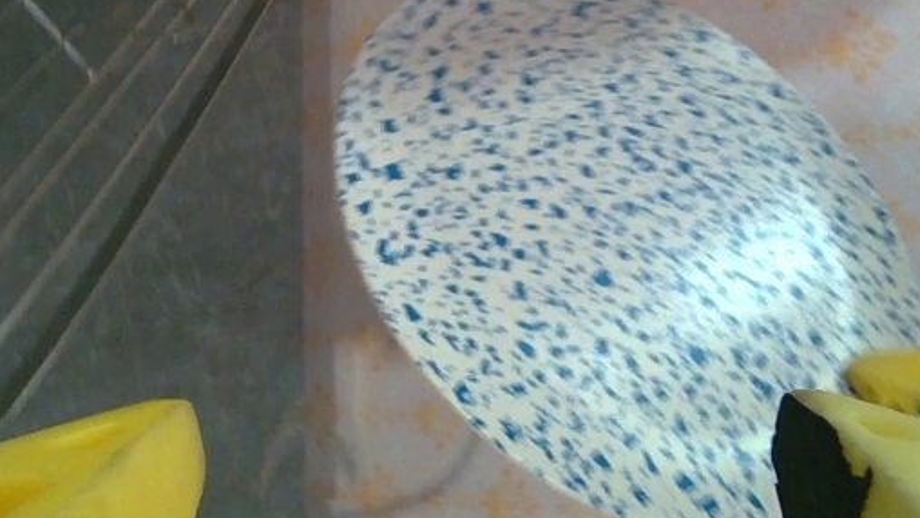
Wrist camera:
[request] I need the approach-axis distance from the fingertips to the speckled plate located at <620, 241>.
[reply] Estimated 6.3in.
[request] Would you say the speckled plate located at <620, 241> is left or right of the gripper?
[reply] Right for the speckled plate located at <620, 241>.
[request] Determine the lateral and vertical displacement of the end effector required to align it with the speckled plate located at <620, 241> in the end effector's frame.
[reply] Move 1.9in to the right and 2.8in down.
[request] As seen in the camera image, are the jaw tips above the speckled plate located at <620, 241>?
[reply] No.
